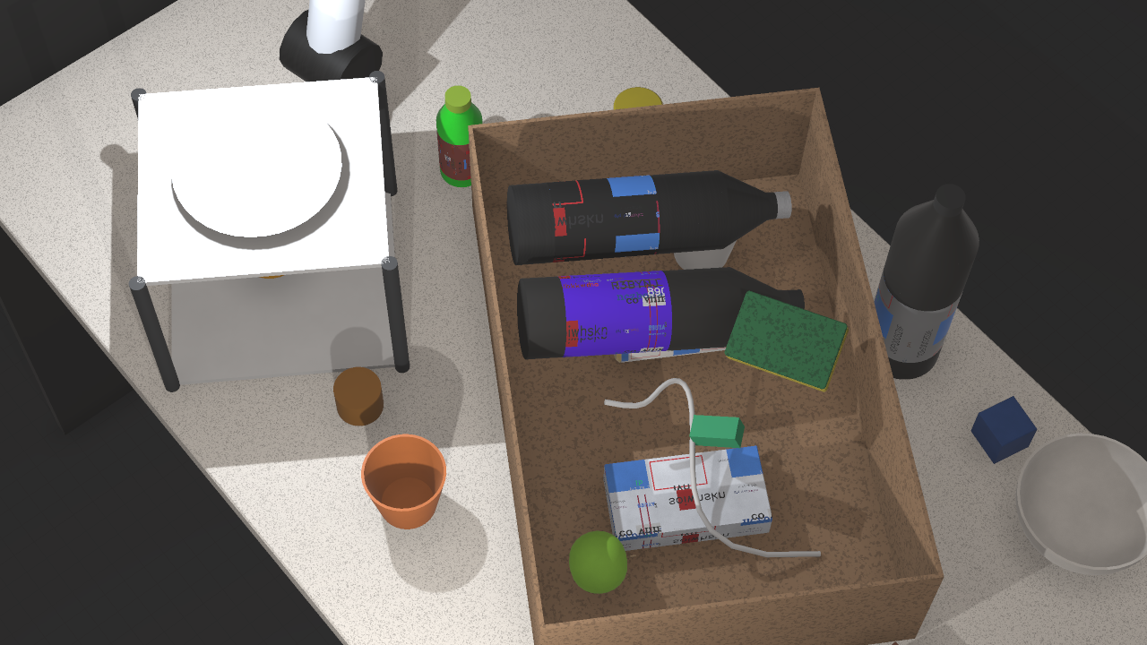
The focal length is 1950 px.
Compute the depth of the plate at (256, 167) in camera coordinates. (Unit: metres) Digits only.
2.07
Give an estimate of the distance between the plate at (256, 167) and the bottle at (925, 280). (Unit: metres) Digits only.
0.71
How far do you reckon the surface at (934, 193) is from the surface at (622, 364)? (Unit: metres) Digits only.
1.22
Tell me if the surface at (364, 562) is nearer to the camera than 1.1 meters. Yes or no?
no
How far is it from the surface at (364, 562) over to the surface at (775, 129)? (Unit: metres) Digits only.
0.69
How far is it from the surface at (784, 267) over to the surface at (550, 111)? (Unit: metres) Digits only.
0.35
